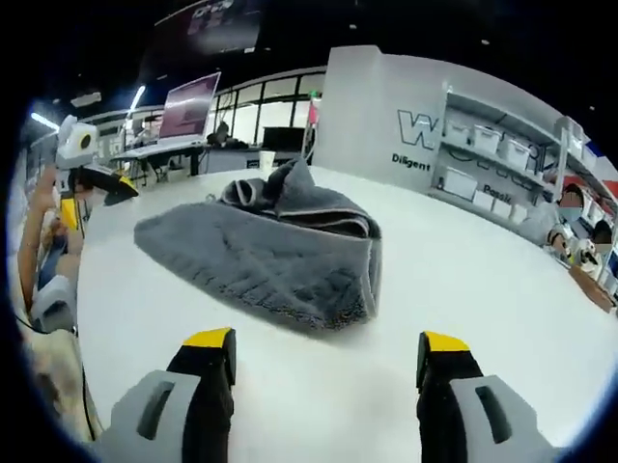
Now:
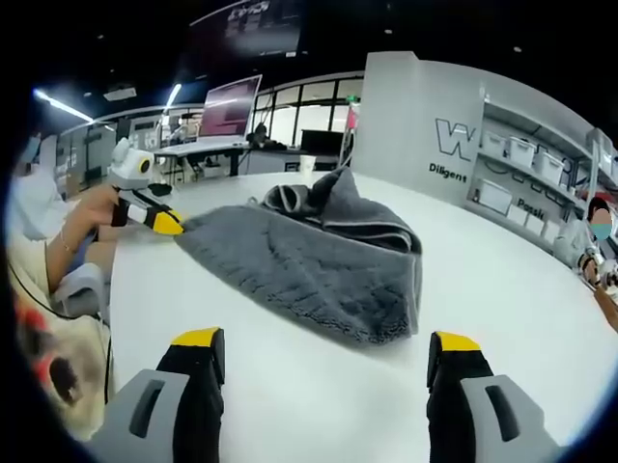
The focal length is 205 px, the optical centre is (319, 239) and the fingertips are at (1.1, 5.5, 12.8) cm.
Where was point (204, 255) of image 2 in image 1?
[161, 252]
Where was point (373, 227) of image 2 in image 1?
[328, 214]
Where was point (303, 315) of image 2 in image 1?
[255, 304]
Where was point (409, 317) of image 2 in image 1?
[364, 299]
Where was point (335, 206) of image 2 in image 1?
[289, 196]
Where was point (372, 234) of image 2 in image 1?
[327, 222]
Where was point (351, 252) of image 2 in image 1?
[304, 240]
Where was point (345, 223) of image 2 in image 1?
[299, 212]
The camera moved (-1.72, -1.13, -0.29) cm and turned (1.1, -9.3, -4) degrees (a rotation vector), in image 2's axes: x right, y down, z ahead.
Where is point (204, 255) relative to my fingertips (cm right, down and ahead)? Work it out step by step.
In image 1: (161, 252)
Lens distortion: too large to triangulate
Depth by eye: about 22.6 cm
Right of the camera: about -14.3 cm
Down from the camera: about 1.9 cm
Offset = (right, down, depth) - fingertips = (-14.3, 1.9, 22.6) - (1.1, 5.5, 12.8) = (-15.4, -3.6, 9.8) cm
Between the fingers? no
